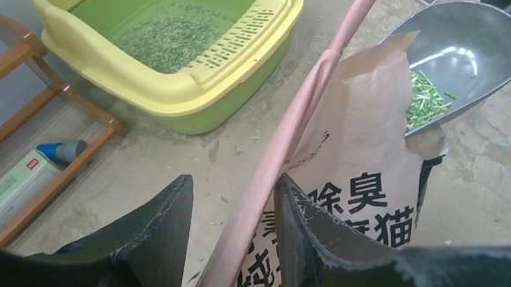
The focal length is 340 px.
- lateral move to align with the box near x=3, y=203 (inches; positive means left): 10.9
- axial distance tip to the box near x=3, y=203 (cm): 11.4
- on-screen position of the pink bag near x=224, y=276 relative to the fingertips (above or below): below
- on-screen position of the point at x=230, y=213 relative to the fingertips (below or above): below
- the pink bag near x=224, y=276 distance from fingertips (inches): 1.6
